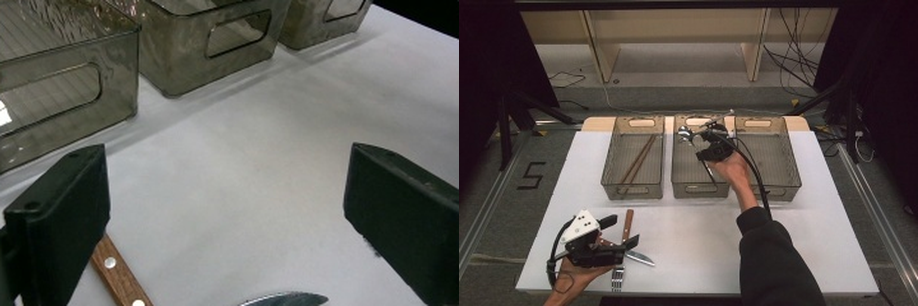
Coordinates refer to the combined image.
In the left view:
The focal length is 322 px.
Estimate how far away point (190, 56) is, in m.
0.263
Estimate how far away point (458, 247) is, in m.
0.062
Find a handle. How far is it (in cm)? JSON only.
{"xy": [120, 281], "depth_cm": 16.1}
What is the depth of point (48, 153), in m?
0.218
